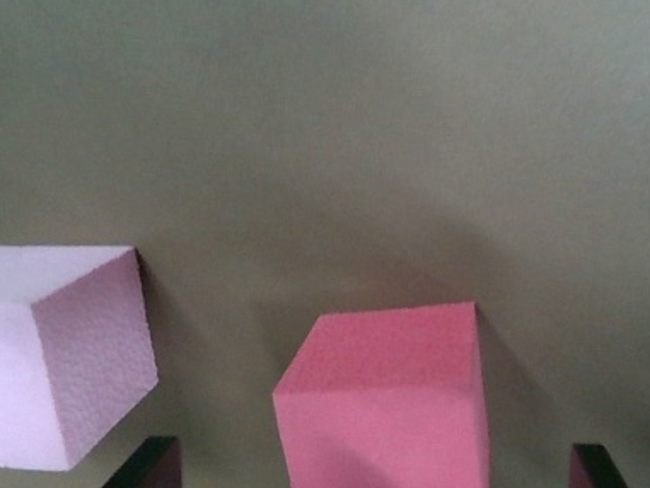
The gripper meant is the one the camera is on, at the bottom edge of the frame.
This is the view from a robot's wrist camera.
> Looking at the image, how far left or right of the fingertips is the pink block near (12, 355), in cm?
left by 11.4 cm
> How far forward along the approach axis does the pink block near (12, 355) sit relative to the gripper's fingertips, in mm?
38 mm
